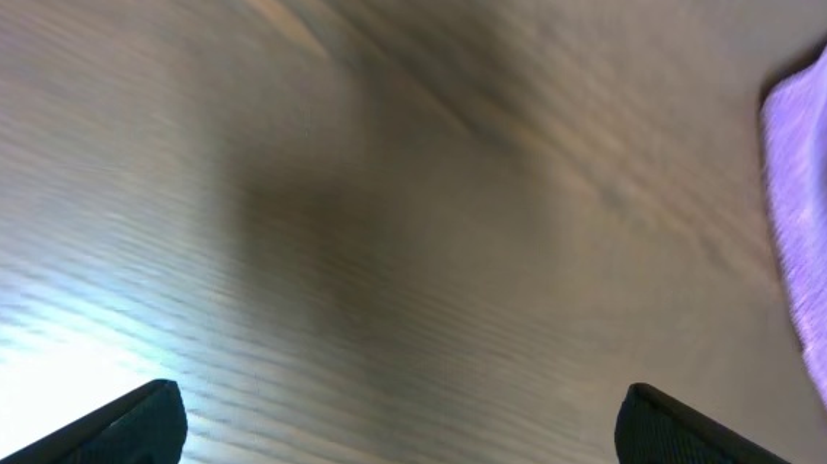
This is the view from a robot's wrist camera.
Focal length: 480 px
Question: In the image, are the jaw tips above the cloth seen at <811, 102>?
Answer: No.

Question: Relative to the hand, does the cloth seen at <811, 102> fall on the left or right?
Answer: Right.

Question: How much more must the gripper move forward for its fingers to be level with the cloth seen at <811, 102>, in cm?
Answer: 25.6 centimeters.

